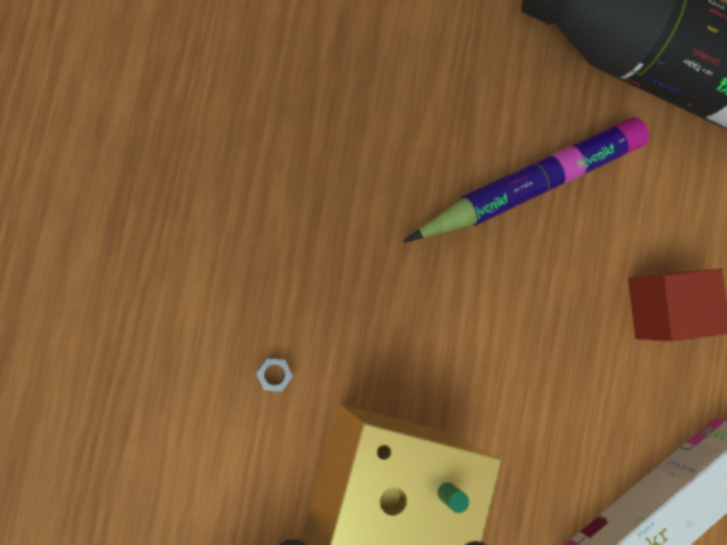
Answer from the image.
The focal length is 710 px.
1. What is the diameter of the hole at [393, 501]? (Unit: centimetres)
1.0
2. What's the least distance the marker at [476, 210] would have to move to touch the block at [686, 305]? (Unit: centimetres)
5.2
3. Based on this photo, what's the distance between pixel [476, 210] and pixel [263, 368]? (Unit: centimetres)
11.1
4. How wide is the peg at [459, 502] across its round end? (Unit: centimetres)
0.7
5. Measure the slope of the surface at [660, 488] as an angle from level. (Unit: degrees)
90
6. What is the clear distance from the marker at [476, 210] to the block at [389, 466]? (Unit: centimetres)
7.3
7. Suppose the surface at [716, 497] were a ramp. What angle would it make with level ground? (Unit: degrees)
0
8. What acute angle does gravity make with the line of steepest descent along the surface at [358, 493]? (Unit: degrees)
90
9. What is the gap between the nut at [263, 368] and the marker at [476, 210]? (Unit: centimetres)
7.0
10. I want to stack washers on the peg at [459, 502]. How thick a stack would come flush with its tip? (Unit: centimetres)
1.3
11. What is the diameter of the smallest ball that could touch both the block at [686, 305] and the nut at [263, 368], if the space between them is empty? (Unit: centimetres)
15.9
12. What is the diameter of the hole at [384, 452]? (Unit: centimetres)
0.5
